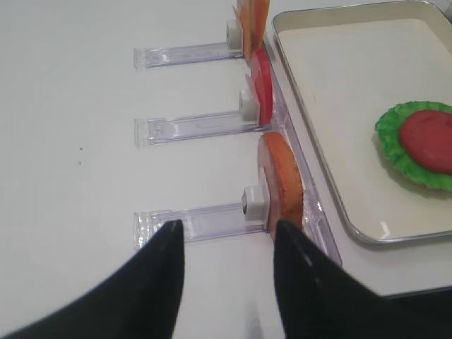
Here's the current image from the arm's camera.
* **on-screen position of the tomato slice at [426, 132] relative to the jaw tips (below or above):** above
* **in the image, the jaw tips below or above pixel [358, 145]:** below
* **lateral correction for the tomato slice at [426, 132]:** right
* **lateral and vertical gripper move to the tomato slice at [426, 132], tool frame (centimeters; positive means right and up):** [20.8, -4.1]
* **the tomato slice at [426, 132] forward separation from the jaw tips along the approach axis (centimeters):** 24.1
